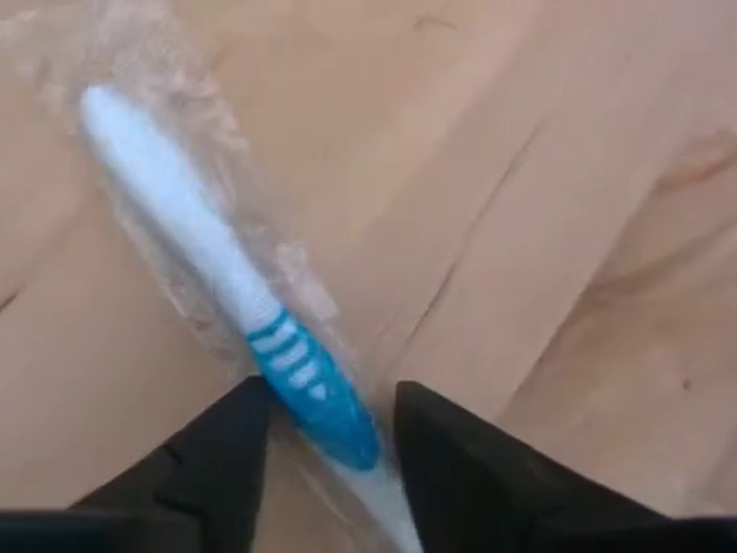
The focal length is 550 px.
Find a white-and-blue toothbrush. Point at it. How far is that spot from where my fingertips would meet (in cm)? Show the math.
Where the fingertips would meet: at (342, 400), depth ≈ 10.9 cm
White-and-blue toothbrush: at (142, 157), depth ≈ 9.7 cm
Forward = object depth - fingertip depth = 9.7 - 10.9 = -1.2 cm
Right of the fingertips ≈ -3.6 cm
Down from the fingertips ≈ -4.5 cm
Total distance = sqrt(forward^2 + right^2 + down^2) = sqrt((-1.2)^2 + (-3.6)^2 + (-4.5)^2) = 5.9 cm
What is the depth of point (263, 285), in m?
0.095
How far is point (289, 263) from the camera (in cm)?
10.1
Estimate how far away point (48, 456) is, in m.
0.091
